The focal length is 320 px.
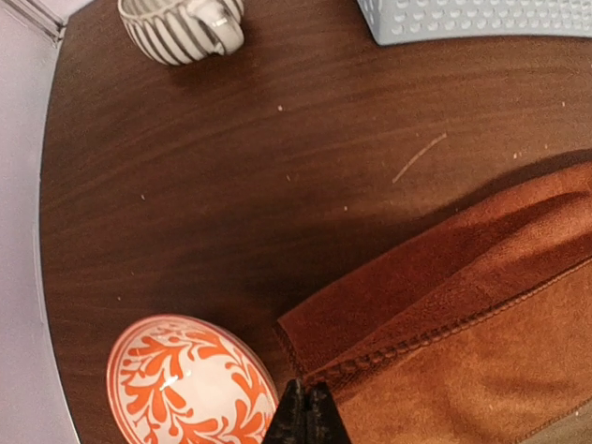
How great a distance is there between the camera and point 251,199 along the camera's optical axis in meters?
0.221

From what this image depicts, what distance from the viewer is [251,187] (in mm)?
222

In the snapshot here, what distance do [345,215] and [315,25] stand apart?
0.549ft

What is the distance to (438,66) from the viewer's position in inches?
8.34

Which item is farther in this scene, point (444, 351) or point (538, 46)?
point (538, 46)

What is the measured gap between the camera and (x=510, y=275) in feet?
0.535

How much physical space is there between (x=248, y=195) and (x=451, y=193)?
0.142 m

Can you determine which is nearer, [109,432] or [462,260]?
[462,260]

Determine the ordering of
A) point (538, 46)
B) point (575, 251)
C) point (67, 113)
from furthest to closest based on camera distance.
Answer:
point (67, 113), point (538, 46), point (575, 251)

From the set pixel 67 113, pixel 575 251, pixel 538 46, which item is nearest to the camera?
pixel 575 251

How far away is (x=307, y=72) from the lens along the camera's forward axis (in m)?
0.229

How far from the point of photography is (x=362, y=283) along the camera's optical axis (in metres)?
0.194

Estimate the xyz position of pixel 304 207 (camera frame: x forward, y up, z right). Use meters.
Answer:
(0.213, 0.010, 0.006)

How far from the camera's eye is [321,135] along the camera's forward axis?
0.219m

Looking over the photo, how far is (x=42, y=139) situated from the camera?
0.278 m

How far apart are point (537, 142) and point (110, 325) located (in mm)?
379

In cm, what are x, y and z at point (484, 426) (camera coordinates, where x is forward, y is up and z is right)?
(16.5, -14.7, 13.5)

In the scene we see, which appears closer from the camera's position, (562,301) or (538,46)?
(562,301)

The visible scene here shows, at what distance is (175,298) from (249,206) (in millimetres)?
89

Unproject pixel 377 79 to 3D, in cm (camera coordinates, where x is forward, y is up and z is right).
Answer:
(21.8, 10.9, 6.2)

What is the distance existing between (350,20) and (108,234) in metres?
0.277

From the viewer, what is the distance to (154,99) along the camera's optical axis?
0.824ft

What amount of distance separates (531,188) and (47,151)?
0.460 meters
